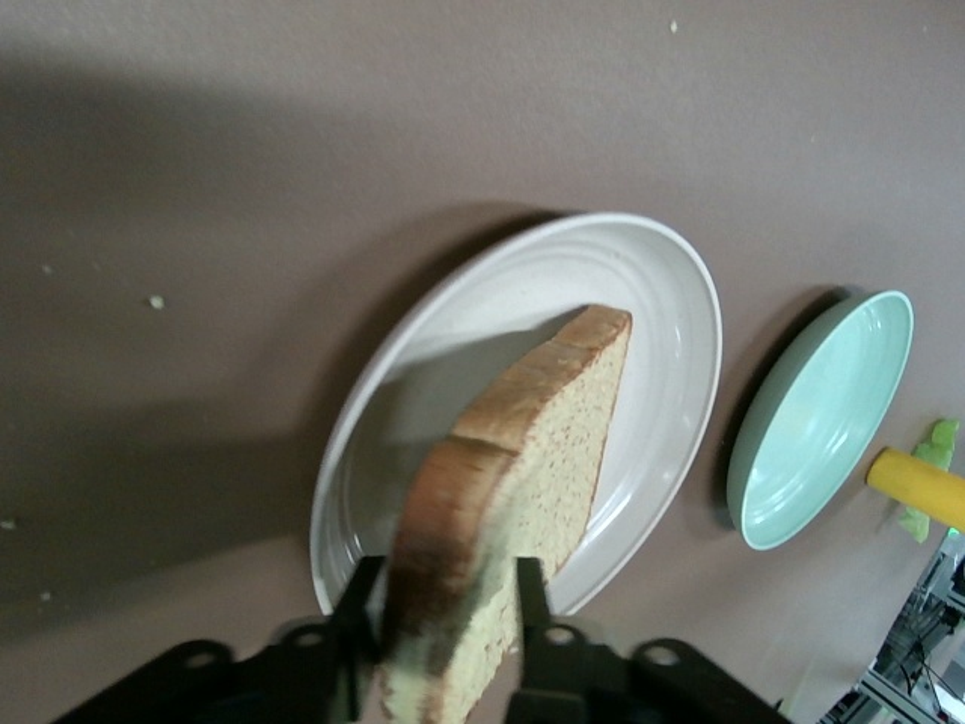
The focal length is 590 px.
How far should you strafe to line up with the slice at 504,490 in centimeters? The left/right gap between the gripper fingers and the slice at 504,490 measures 1.4 cm right.
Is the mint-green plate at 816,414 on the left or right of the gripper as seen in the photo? The side of the gripper that the mint-green plate at 816,414 is on is the right.
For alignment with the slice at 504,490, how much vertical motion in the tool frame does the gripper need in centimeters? The up/down offset of the slice at 504,490 from the tool axis, in the gripper's own frame, is 3.4 cm up.
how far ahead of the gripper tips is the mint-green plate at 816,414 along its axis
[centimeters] The gripper's remaining advance to be level with the mint-green plate at 816,414 is 28.0 cm.
